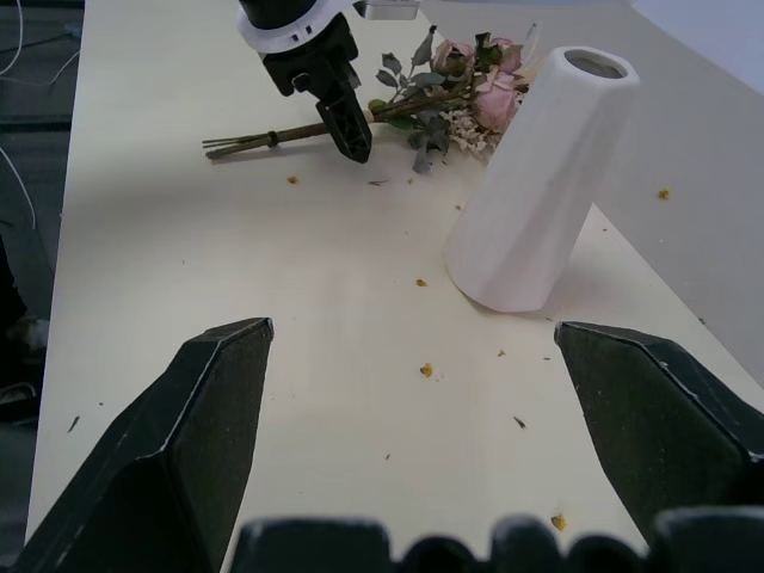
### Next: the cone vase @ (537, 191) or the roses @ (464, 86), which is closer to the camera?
cone vase

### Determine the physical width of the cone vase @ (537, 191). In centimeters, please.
5.8

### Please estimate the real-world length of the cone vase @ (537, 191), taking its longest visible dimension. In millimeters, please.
152

